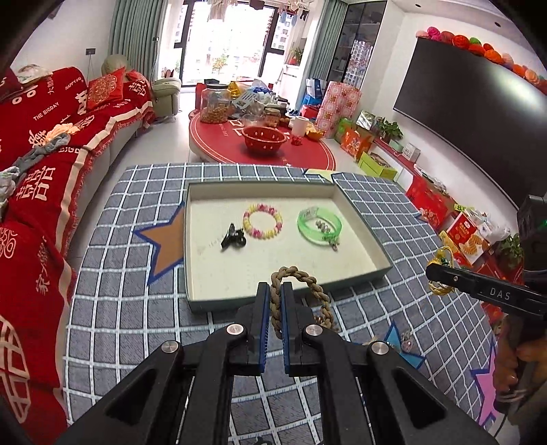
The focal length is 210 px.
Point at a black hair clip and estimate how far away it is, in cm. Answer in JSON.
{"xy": [234, 237], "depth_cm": 28.8}
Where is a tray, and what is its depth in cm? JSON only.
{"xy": [221, 280], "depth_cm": 25.2}
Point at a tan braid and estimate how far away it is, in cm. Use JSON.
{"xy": [325, 319], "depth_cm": 13.5}
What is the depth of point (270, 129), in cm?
81.9
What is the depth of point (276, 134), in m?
0.81
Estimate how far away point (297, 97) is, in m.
2.91
